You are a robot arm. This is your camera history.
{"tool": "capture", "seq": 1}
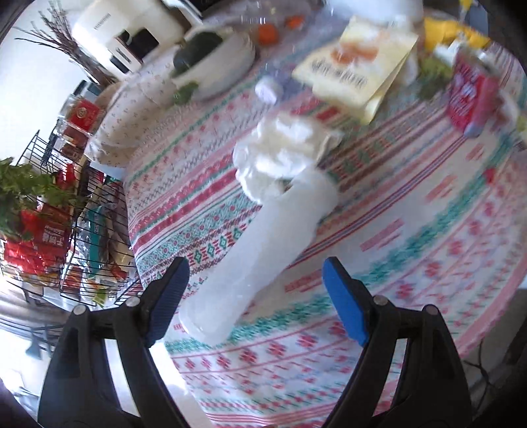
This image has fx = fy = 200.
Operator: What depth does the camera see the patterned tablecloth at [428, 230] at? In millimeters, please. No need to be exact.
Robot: 114 mm
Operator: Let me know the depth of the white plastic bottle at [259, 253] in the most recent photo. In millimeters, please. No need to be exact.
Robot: 136 mm
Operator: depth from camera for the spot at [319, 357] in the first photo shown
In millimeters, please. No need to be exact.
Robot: 119 mm
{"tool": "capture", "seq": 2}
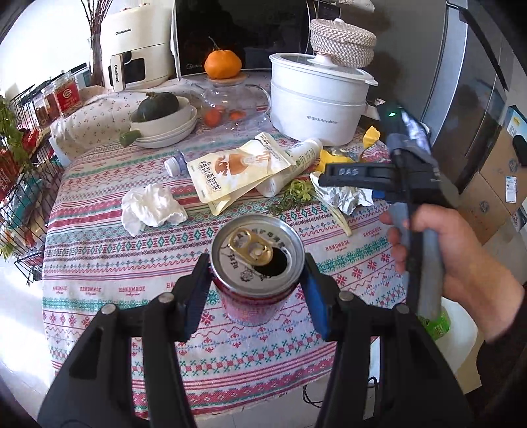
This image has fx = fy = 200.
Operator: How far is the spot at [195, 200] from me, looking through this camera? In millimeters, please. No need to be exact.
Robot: 309 mm
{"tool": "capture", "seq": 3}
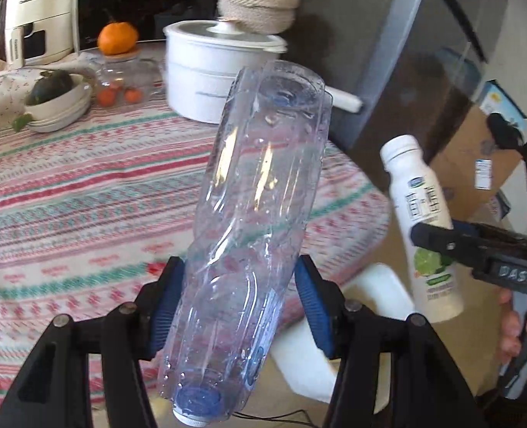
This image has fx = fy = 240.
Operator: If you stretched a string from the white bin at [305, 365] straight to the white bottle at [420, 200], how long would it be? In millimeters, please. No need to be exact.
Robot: 319 mm
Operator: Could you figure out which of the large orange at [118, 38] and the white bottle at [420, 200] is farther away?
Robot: the large orange
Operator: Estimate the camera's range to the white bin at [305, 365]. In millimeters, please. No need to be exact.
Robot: 333 mm
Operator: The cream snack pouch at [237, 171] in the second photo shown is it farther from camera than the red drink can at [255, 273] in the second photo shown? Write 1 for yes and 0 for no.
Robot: 1
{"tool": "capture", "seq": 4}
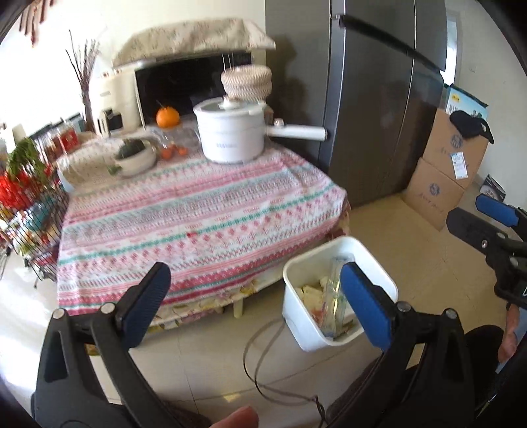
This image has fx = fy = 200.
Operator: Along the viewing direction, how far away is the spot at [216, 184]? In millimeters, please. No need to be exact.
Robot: 566 mm
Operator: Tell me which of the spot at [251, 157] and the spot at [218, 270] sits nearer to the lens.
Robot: the spot at [218, 270]
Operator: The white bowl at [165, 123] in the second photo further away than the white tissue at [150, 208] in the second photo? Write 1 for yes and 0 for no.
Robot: 1
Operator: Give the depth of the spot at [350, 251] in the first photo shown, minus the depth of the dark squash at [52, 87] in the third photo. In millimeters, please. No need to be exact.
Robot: -129 mm
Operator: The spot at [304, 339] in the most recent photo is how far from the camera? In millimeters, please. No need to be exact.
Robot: 429 mm
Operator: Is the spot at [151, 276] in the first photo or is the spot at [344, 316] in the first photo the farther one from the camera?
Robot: the spot at [151, 276] in the first photo
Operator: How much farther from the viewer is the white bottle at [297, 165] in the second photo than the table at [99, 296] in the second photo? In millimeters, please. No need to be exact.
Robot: 129 mm
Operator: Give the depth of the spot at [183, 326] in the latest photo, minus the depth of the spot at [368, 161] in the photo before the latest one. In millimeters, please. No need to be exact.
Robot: -115 mm
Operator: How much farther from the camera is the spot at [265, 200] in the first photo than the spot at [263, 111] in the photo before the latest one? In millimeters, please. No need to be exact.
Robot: 44 mm
